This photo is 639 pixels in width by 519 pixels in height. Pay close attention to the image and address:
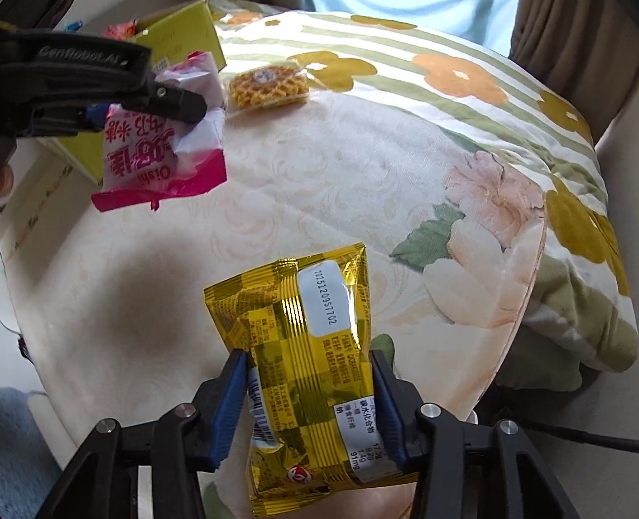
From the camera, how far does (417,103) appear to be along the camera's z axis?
52.4 cm

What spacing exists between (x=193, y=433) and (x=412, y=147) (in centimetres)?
24.0

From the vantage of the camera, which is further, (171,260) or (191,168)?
(171,260)

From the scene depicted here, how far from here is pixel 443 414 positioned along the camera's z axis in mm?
68

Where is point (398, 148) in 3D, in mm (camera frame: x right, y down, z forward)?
(66, -94, 214)

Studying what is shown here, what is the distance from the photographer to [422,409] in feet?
0.232

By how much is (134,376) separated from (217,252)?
4.23 inches

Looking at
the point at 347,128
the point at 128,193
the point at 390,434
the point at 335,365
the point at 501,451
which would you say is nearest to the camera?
the point at 501,451

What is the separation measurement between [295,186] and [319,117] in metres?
0.090

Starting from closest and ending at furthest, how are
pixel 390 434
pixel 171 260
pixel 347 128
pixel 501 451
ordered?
1. pixel 501 451
2. pixel 390 434
3. pixel 171 260
4. pixel 347 128

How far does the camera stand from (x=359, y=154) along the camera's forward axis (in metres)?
0.214

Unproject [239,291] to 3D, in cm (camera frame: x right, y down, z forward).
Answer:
(-3.5, 1.4, 11.6)

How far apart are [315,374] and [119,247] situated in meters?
0.208

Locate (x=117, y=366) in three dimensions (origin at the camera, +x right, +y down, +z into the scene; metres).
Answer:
(-0.147, 0.074, 0.151)

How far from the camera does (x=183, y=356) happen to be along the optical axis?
0.152 m

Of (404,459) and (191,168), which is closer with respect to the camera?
(404,459)

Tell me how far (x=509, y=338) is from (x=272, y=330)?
128mm

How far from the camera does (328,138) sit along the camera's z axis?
22.4cm

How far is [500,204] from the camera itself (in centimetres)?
18.4

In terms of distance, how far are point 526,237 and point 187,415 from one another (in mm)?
228

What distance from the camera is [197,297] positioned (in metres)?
0.170

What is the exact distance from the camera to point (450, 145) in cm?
21.4

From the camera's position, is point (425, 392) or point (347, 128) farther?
point (347, 128)
